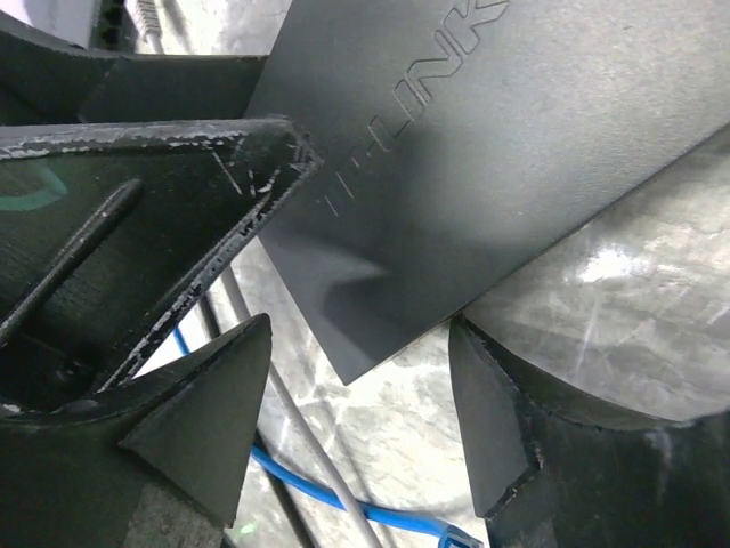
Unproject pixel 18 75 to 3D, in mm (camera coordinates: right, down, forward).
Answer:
(-121, -67, 152)

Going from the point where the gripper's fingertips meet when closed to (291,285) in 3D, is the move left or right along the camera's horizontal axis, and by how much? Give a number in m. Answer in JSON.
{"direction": "left", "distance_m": 0.025}

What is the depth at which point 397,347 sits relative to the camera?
137 mm

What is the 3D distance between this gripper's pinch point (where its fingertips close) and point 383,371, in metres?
0.042

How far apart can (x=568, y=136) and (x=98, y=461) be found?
0.309 ft

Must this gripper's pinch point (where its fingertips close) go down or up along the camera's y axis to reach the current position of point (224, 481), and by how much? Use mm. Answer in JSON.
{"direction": "down", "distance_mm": 31}

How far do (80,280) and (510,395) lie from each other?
0.297 feet

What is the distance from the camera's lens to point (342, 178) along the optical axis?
133 mm

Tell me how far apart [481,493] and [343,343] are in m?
0.068

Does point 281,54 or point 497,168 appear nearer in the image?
point 497,168

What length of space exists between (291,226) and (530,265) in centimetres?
8.0

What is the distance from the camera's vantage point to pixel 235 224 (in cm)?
9.5

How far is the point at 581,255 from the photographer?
11.6 centimetres

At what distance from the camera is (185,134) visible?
0.282ft

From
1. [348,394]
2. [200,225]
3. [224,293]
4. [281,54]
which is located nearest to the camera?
[200,225]

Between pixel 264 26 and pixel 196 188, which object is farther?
pixel 264 26

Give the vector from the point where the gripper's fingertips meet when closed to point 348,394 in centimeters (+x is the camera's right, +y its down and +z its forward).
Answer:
(-0.6, 3.8, 5.6)

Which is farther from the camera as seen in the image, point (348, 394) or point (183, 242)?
point (348, 394)

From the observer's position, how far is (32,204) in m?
0.085

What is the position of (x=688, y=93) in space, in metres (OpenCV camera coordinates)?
(0.051, -0.029, 0.072)

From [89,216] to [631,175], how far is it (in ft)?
0.338

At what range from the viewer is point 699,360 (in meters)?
0.103

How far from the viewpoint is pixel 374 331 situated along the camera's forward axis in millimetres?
142

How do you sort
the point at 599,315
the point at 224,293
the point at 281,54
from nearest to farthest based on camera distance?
1. the point at 599,315
2. the point at 281,54
3. the point at 224,293

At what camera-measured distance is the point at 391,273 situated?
0.130 meters

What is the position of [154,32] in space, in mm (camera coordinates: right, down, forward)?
(-116, -126, 235)
